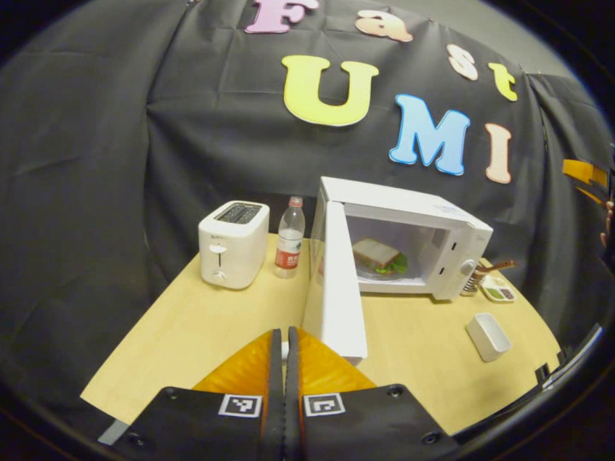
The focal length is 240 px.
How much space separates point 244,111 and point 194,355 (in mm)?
793

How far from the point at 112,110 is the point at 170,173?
358 mm

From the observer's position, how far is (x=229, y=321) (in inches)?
16.99

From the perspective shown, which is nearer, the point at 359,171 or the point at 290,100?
the point at 290,100

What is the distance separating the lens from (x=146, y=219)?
2.515ft

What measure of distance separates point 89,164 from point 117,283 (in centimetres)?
48.2

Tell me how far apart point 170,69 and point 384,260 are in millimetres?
1060

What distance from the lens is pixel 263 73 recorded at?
0.624 m

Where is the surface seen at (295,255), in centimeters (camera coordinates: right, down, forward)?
(-3.2, 7.3, 60.2)

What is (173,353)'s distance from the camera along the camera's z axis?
31.1 cm

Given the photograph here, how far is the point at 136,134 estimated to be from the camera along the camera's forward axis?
563mm

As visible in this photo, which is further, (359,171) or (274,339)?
(359,171)

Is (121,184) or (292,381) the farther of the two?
(121,184)

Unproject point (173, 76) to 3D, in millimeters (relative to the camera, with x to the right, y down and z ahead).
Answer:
(-471, -648, 562)

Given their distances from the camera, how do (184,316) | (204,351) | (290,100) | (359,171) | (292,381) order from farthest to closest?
(359,171), (290,100), (184,316), (204,351), (292,381)

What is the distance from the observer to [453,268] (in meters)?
0.527

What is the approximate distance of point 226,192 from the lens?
0.780 metres

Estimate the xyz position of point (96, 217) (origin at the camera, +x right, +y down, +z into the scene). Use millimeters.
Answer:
(-636, -44, 490)

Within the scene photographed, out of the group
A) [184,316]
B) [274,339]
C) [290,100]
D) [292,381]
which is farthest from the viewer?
[290,100]

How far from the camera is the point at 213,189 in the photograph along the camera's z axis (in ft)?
2.543

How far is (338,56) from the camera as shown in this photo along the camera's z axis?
62.0 cm

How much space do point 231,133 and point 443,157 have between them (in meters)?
0.812

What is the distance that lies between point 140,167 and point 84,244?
0.364 meters
